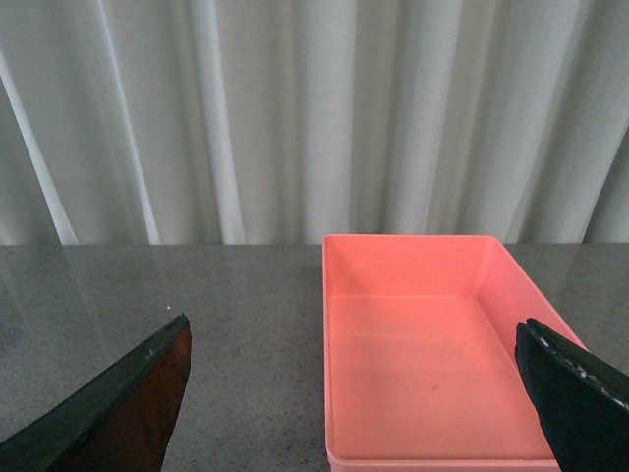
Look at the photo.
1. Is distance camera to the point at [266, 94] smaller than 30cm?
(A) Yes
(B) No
B
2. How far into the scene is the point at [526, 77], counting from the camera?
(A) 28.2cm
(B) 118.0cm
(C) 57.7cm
C
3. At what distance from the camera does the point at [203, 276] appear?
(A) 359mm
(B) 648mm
B
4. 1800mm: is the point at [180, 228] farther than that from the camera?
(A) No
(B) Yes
A
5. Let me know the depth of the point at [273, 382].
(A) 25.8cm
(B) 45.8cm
B
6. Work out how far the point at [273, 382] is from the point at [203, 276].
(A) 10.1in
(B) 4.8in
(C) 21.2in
A
